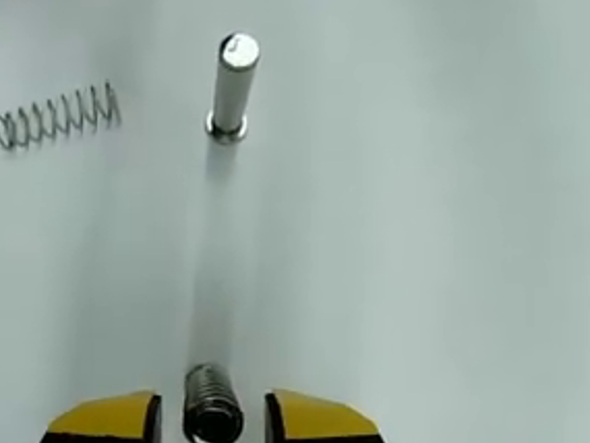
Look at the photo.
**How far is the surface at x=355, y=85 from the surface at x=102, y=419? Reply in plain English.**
The distance separating the surface at x=355, y=85 and the surface at x=102, y=419 is roughly 16.2 cm.

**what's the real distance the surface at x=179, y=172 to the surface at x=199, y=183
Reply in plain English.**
The segment joining the surface at x=179, y=172 and the surface at x=199, y=183 has a length of 0.9 cm.

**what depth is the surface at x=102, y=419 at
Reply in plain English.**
The estimated depth of the surface at x=102, y=419 from the camera is 8.5 cm.

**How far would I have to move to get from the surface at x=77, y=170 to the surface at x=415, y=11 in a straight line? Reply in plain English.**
The straight-line distance between the surface at x=77, y=170 and the surface at x=415, y=11 is 18.1 cm.

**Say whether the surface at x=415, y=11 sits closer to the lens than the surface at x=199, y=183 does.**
no

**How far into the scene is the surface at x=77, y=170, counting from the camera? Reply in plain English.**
From the viewpoint of this photo, the surface at x=77, y=170 is 15.5 cm away.

